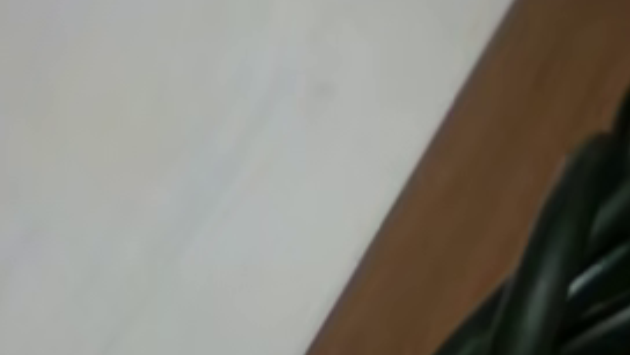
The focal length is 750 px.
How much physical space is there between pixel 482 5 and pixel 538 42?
58 millimetres

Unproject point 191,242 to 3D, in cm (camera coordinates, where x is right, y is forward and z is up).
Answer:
(-7.4, 44.8, -3.9)

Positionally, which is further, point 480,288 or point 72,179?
point 480,288

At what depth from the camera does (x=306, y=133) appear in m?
0.489

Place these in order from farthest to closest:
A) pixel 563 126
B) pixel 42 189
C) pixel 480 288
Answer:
pixel 563 126, pixel 480 288, pixel 42 189

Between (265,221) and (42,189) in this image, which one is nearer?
(42,189)

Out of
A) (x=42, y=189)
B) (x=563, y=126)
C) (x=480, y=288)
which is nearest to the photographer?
(x=42, y=189)

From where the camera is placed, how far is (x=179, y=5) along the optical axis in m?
0.431

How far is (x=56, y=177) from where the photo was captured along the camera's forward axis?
0.398 meters

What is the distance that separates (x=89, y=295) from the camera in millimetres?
414

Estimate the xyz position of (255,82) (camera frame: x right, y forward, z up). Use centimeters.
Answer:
(-3.6, 46.4, 5.7)

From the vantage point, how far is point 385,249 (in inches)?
20.12

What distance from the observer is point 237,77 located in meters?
0.457

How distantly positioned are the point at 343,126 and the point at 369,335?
0.138 metres

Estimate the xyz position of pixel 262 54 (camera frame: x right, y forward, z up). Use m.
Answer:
(-0.032, 0.465, 0.074)

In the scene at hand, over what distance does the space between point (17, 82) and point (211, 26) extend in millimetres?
116

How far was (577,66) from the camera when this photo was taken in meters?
0.495

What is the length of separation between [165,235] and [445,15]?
260mm

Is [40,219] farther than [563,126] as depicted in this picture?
No

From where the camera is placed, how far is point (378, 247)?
0.518 metres

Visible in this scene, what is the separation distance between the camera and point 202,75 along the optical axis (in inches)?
17.45

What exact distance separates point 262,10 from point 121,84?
10.1cm

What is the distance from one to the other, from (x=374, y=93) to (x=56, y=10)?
21.6 cm
